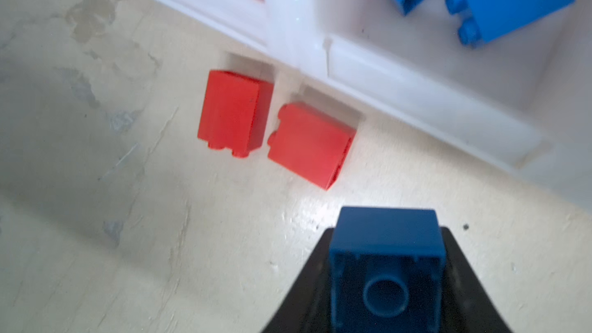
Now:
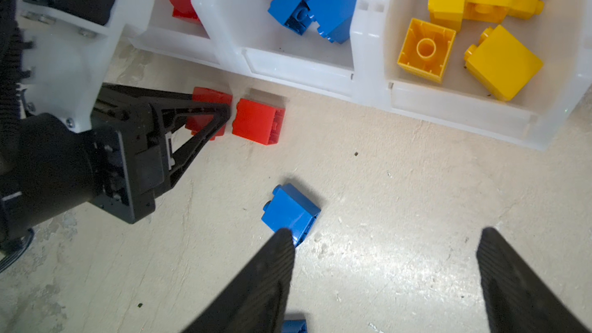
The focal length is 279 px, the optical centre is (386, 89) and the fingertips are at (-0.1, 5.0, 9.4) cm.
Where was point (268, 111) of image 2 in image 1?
[335, 135]
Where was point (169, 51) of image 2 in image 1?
out of view
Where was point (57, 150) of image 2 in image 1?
out of view
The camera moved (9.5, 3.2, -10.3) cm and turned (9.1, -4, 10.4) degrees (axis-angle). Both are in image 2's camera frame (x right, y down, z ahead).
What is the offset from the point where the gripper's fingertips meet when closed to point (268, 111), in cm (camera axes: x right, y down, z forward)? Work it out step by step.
In image 1: (335, 135)
Lens distortion: small
With the camera's turn undone = (335, 135) rotated by (-9.1, 4, -10.4) degrees = (367, 188)
Shift in x = 367 − 268 = 99 px
Pixels from centre = 367 − 386 = -19 px
Depth = (focal length × move right − pixels from centre × move ahead) ÷ shift = (279 × 9.5 − (-19) × (-10.3)) ÷ 99 = (2650.5 − 195.7) ÷ 99 = 2454.8 ÷ 99 = 24.8 cm
Right of the camera ≈ -10.5 cm
Down from the camera ≈ 1.8 cm
From the fingertips = (right, down, depth) − fingertips = (-10.5, 1.8, 24.8) − (-0.1, 5.0, 9.4) = (-10.4, -3.2, 15.4) cm
Is that point where the fingertips would close? no
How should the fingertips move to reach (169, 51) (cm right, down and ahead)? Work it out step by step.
In image 1: out of view, so can't triangulate
Depth ≈ 25.2 cm
Right of the camera ≈ -19.7 cm
Down from the camera ≈ -3.2 cm
From the fingertips = (right, down, depth) − fingertips = (-19.7, -3.2, 25.2) − (-0.1, 5.0, 9.4) = (-19.6, -8.2, 15.8) cm
Is that point where the fingertips would close? no
